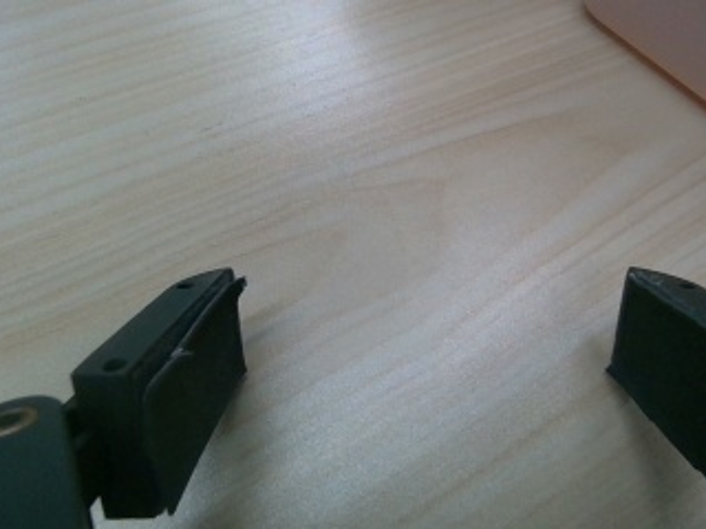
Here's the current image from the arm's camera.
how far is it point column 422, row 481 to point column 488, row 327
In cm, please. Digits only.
3.6
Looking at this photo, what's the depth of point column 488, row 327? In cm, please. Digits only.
10.7
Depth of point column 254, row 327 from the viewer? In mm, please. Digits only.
110
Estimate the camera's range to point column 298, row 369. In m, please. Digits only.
0.105
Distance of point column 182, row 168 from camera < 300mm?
yes
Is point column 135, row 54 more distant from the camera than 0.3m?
no
